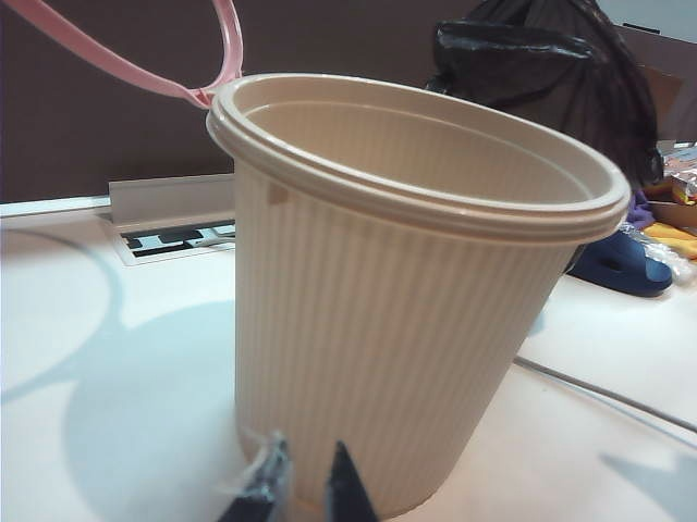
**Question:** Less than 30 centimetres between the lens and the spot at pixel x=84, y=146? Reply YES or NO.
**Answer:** NO

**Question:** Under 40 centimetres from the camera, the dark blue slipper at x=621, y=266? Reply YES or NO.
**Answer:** NO

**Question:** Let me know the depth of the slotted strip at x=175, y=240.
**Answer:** 63 centimetres

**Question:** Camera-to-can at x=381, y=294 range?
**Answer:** 24 centimetres

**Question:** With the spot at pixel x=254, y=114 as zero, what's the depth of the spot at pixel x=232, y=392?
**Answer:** 11 centimetres

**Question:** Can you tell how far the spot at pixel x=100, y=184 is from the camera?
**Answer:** 64 centimetres

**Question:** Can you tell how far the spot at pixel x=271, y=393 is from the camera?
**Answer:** 32 centimetres

